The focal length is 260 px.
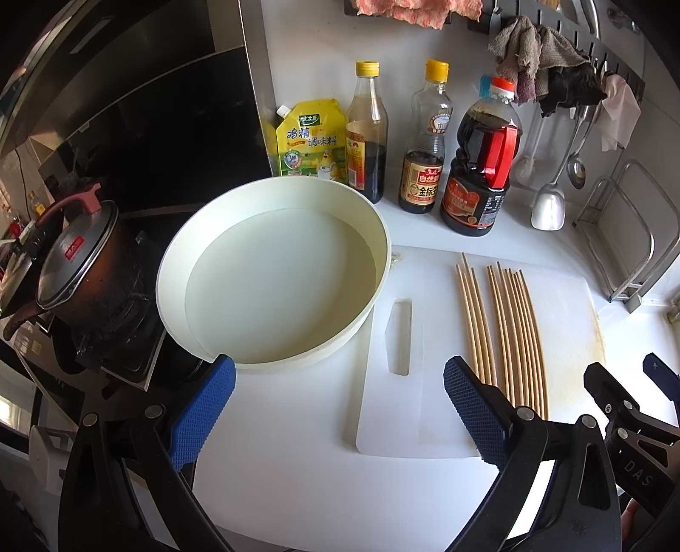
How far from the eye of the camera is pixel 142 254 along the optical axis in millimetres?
323

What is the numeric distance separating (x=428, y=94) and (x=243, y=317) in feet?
1.24

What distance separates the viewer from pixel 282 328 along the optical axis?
283 mm

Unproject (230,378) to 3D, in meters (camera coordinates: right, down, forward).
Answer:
(-0.046, 0.040, 0.098)

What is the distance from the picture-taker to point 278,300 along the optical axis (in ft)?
1.00

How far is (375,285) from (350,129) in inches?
9.11

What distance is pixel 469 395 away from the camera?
84 mm

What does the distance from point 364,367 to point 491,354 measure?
5.89 inches

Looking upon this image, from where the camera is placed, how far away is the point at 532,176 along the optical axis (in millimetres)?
381

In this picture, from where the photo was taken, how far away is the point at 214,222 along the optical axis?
359 millimetres

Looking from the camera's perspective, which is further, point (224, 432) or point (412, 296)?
point (412, 296)

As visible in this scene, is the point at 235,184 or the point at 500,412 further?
the point at 235,184

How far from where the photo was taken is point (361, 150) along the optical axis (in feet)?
1.15

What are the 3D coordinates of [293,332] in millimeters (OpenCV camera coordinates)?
(-51, 53, 280)

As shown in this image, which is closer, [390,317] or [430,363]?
[430,363]

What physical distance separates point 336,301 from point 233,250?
0.17 m

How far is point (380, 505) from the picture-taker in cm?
18.5

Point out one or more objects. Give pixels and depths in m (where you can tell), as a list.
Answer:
- lidded pot (81, 259)
- board (391, 421): 0.233 m
- round white basin (272, 272): 0.329 m
- chopsticks (506, 331): 0.271 m
- yellow seasoning pouch (310, 140): 0.409 m
